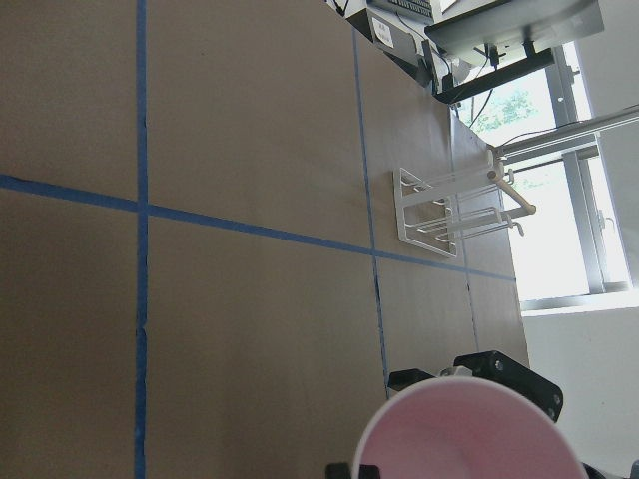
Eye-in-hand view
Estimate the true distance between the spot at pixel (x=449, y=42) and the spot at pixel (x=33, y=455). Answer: 108.3 centimetres
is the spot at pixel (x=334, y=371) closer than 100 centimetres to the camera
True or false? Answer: true
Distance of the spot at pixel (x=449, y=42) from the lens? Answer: 106.4 centimetres
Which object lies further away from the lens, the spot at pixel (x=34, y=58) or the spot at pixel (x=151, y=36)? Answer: the spot at pixel (x=151, y=36)
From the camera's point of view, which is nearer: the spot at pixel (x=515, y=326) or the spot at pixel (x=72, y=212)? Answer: the spot at pixel (x=72, y=212)
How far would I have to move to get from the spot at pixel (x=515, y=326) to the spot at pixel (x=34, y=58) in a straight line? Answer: 122.6 centimetres
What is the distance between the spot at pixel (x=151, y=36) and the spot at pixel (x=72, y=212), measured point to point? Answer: 20.0 centimetres
